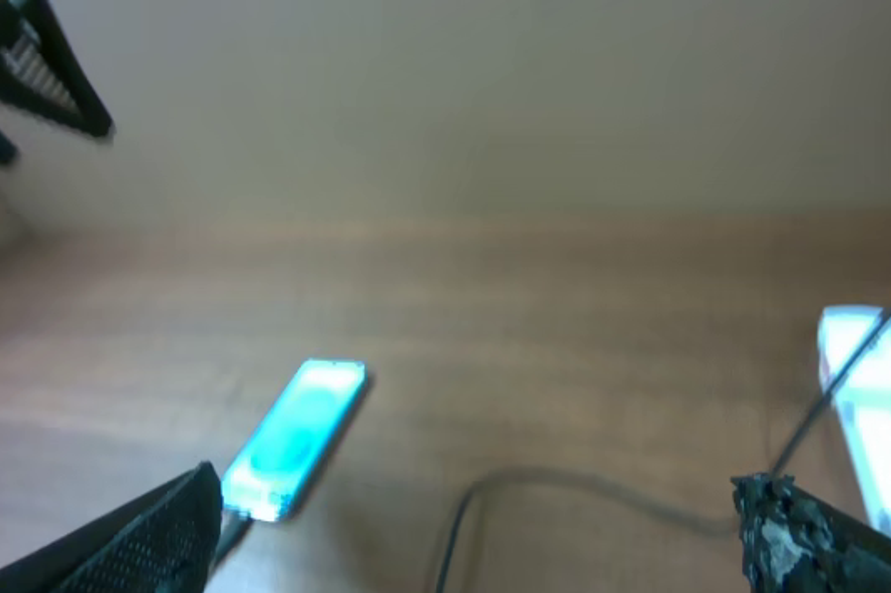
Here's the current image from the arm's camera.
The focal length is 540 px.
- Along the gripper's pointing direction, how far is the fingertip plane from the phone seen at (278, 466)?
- 9.7 in
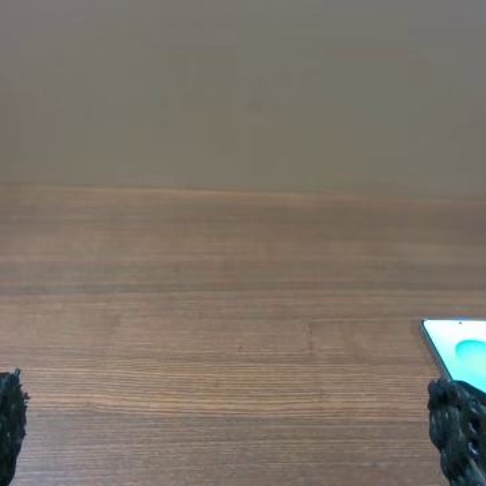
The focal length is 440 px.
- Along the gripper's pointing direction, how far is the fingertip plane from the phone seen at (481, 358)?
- 7.8 in
